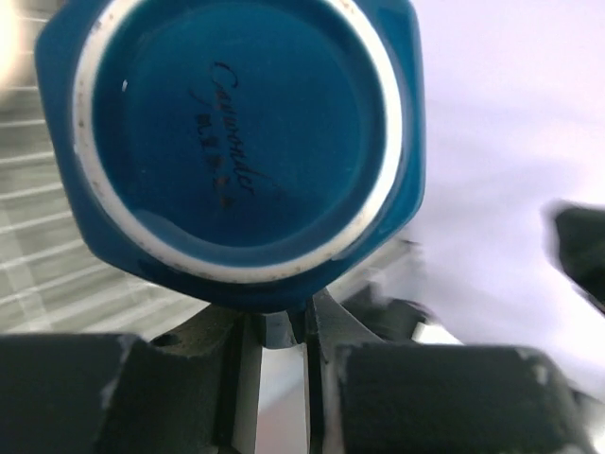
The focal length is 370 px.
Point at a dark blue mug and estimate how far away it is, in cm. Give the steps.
Location: (238, 141)
Opposite edges: (57, 156), (423, 156)
Span in pixels = 423 - 57 = 366 px
Physical span ~ 8.2 cm
Distance = focal length * physical span / span in pixels = 370 * 8.2 / 366 = 8.3 cm
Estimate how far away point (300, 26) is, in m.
0.078
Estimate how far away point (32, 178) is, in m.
0.336
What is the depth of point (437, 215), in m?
0.814
